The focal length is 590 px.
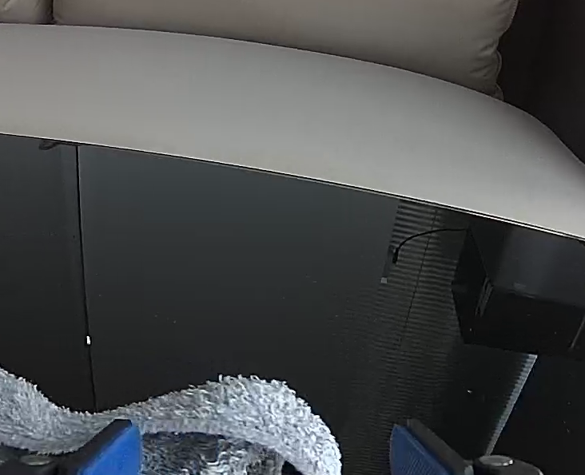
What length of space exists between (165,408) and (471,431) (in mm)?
129

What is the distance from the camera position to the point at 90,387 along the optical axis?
0.216m

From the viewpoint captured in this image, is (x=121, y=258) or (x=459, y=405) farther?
(x=121, y=258)

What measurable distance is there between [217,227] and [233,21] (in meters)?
0.821

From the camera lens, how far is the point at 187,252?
312mm

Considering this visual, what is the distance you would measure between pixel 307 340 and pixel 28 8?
3.848 feet

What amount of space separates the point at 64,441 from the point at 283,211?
0.724ft

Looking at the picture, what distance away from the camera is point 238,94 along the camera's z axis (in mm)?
728

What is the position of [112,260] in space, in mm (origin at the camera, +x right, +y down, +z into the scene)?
(-92, 11, 296)

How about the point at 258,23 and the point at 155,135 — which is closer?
the point at 155,135

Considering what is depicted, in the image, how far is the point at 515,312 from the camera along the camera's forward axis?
30.9 cm

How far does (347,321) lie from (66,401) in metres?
0.134

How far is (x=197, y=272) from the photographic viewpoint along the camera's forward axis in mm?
297

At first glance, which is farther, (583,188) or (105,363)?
(583,188)

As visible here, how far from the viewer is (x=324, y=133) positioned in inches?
25.65

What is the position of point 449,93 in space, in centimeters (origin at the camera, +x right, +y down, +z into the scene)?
(25.6, -23.9, 93.6)

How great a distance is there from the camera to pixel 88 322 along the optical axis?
0.251 meters

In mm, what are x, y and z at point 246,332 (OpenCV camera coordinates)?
(-20, 42, 262)

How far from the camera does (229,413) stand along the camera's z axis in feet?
0.543

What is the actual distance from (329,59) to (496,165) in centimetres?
42.8

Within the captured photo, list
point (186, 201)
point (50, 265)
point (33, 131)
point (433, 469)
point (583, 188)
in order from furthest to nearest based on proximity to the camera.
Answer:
point (583, 188) → point (33, 131) → point (186, 201) → point (50, 265) → point (433, 469)

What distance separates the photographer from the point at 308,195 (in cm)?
39.6

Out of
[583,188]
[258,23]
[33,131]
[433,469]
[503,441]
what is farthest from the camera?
[258,23]
